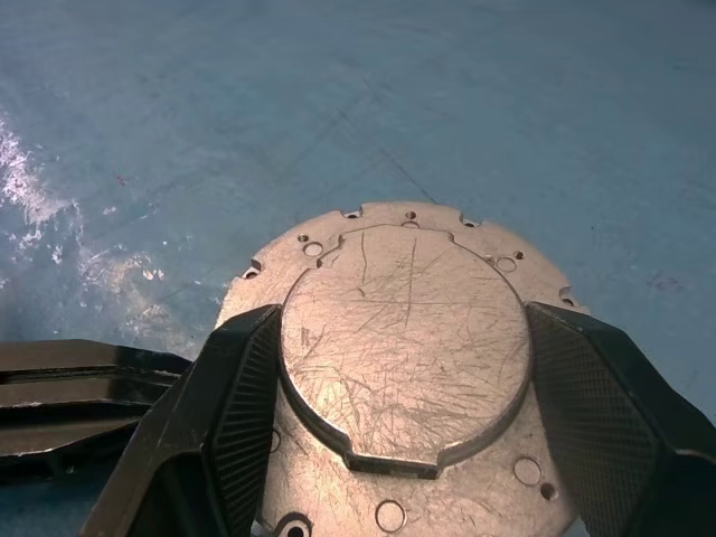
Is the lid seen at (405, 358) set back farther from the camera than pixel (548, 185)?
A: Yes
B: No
B
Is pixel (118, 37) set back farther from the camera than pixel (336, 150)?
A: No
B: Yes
B
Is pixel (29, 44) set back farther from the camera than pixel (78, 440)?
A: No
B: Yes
B
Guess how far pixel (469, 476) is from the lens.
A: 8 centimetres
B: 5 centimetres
A
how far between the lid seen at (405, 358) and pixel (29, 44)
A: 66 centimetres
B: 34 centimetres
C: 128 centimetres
B
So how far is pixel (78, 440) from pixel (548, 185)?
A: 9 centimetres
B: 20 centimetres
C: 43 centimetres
B
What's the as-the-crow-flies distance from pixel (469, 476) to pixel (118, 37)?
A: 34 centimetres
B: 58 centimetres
A
